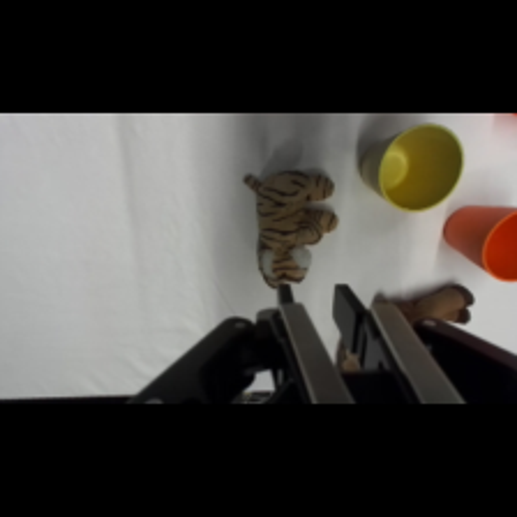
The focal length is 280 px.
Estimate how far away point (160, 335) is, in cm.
41.4
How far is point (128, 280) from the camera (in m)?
0.386
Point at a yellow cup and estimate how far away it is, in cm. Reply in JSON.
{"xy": [416, 167], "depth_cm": 32.9}
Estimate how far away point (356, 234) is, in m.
0.371
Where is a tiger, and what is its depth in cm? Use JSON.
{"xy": [289, 225], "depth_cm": 30.7}
